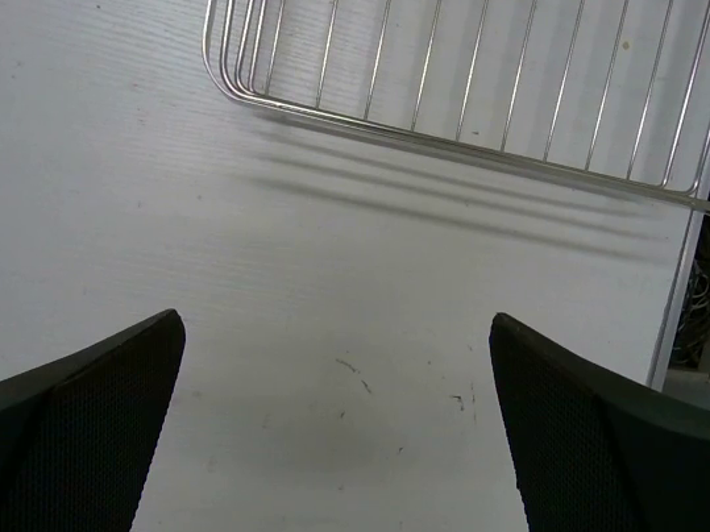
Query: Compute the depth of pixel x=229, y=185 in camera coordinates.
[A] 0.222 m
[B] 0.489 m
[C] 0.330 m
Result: [C] 0.330 m
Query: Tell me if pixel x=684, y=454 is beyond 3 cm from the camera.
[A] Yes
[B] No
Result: [A] Yes
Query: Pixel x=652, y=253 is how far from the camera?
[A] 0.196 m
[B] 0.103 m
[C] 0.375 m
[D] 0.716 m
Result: [C] 0.375 m
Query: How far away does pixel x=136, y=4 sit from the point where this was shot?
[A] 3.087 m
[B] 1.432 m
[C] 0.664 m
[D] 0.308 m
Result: [D] 0.308 m
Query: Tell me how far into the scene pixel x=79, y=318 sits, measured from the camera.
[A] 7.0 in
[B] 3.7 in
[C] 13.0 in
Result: [C] 13.0 in
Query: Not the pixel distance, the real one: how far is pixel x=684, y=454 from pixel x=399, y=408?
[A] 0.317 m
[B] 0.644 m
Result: [A] 0.317 m
